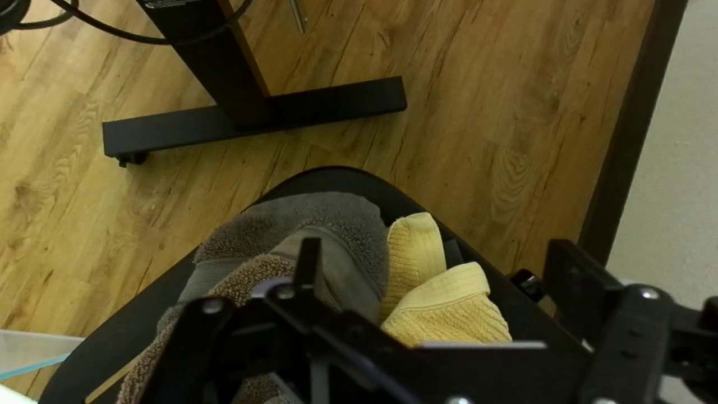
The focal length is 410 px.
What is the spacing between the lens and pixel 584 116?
3.270ft

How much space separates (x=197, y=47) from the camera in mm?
536

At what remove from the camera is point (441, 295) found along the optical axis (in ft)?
0.962

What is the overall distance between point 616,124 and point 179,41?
971 millimetres

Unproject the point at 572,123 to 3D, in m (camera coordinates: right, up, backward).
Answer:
(0.515, 0.195, -0.993)

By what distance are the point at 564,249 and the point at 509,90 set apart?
93.6 cm

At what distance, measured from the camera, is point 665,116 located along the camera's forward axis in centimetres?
86.4

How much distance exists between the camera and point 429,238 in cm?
32.5

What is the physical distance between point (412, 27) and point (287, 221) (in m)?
0.812

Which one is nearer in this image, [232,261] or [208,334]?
[208,334]

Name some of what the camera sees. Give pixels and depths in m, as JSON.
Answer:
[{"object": "black table leg", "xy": [224, 62], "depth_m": 0.584}]

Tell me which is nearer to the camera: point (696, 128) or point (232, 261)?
point (232, 261)

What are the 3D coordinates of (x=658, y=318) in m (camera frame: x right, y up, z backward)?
(0.072, -0.028, -0.099)

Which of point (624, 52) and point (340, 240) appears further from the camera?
point (624, 52)

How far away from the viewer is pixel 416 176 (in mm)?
942

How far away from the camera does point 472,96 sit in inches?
38.53

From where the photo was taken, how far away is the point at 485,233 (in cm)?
94.0

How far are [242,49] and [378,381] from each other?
577 mm
